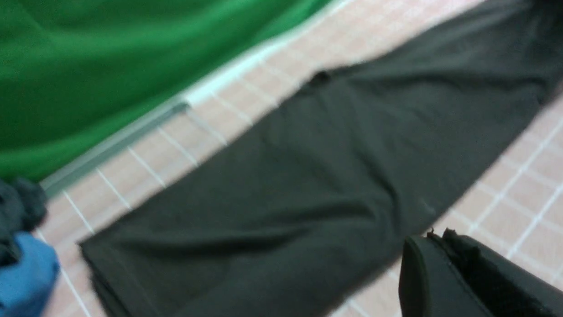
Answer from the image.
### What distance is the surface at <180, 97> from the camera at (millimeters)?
634mm

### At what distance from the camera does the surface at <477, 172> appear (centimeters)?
46.7cm

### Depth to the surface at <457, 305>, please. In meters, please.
0.084m

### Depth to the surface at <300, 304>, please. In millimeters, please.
392mm

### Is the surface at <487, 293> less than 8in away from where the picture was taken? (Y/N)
Y

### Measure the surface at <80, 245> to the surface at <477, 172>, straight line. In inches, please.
18.2in

